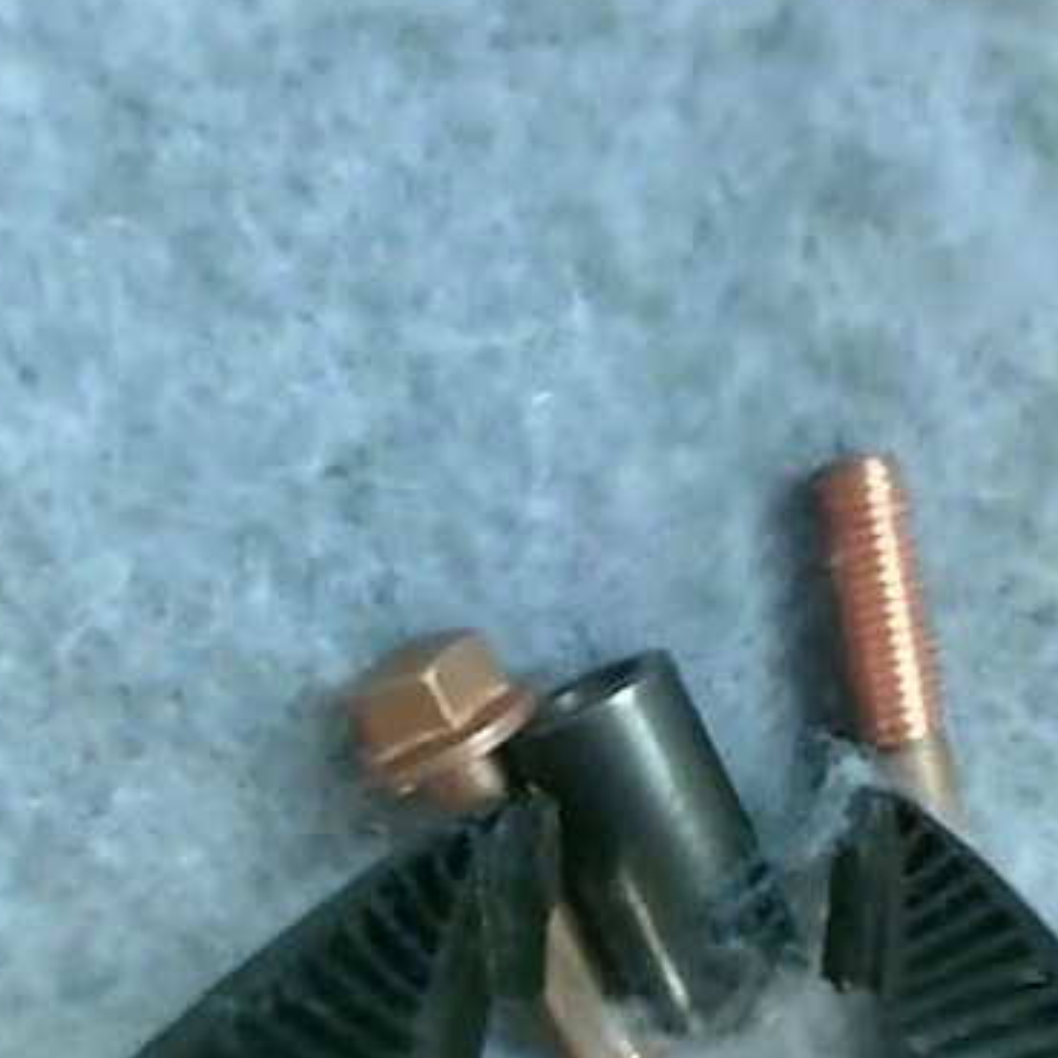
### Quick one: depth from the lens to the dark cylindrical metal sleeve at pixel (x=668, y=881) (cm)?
11.5 centimeters

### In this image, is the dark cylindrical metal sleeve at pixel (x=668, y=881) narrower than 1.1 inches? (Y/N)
Y

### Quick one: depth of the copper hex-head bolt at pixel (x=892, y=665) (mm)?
121 millimeters

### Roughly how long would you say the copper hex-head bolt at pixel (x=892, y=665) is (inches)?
1.3 inches

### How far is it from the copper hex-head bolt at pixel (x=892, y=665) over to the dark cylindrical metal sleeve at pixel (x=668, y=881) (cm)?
2.9 centimeters

